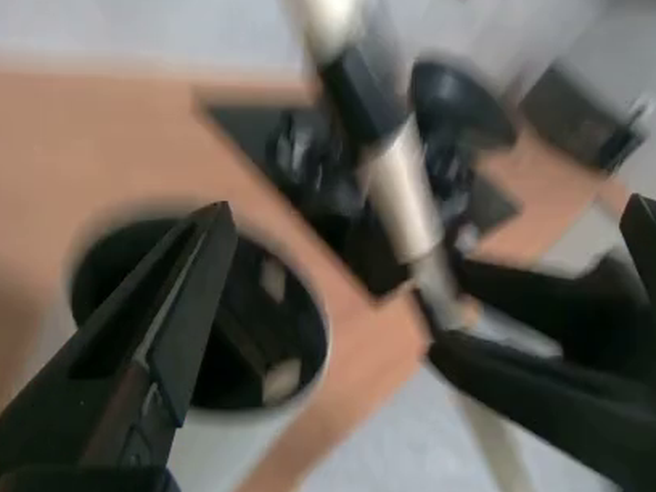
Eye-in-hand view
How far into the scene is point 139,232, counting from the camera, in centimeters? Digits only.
28
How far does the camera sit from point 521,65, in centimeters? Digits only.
192
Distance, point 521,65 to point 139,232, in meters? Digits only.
1.97
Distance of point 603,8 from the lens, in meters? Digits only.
1.81
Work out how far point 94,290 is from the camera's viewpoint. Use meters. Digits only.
0.26
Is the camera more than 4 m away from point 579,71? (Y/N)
N
